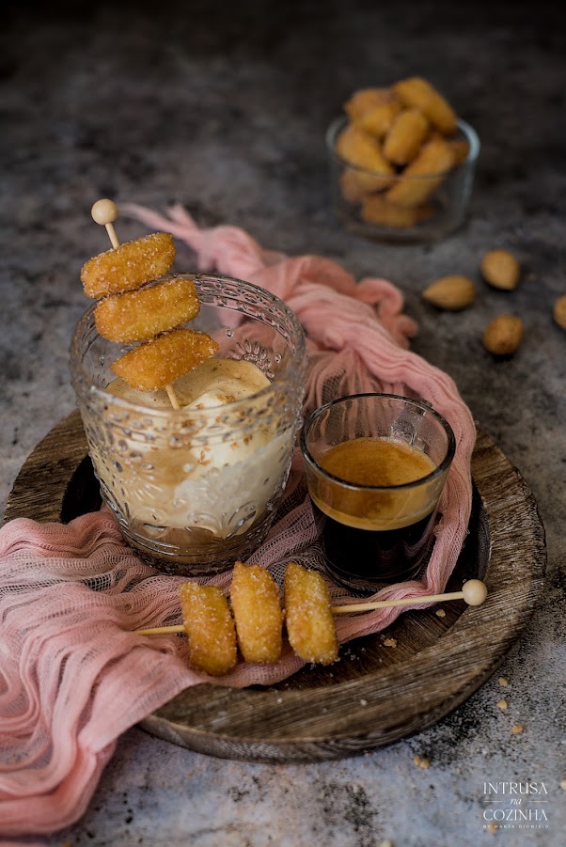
How much is the distance from the vanilla ice cream scoop at 212,458 to the skewer of fried churros at 268,616? No need to be exact.
=> roughly 0.06 m
depth of the sugar-coated fried snack at 257,614
No need to be exact.
=> roughly 0.53 m
Give me the depth of the skewer of fried churros at 268,616. No need to be exact.
=> roughly 0.53 m
Quick one: depth of the small glass of coffee at 376,484? No need to be exact.
=> roughly 0.57 m
From the small glass of coffee at 376,484, how far is the sugar-coated fried snack at 257,614? No need to be exact.
=> roughly 0.08 m
The spot at 474,500 to the spot at 6,666, how far? No need to be exact.
=> roughly 0.21 m
